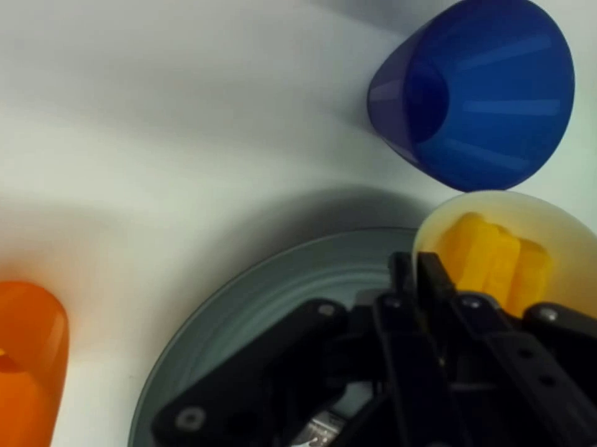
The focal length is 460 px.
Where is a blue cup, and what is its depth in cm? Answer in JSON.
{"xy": [485, 102], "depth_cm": 22.0}
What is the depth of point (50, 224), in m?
0.229
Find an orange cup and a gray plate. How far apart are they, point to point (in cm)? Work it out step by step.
Orange cup: pixel (17, 387), depth ≈ 21.9 cm
Gray plate: pixel (198, 354), depth ≈ 23.7 cm
Gap in the image plane ≈ 8.2 cm
Depth gap = 23.7 − 21.9 = 1.8 cm
Straight-line distance = √(gap in the image plane² + depth gap²) = √(8.2² + 1.8²) = 8.4 cm
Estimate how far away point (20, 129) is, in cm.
21.6
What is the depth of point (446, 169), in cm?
20.9
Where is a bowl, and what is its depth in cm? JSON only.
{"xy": [596, 267], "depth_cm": 17.8}
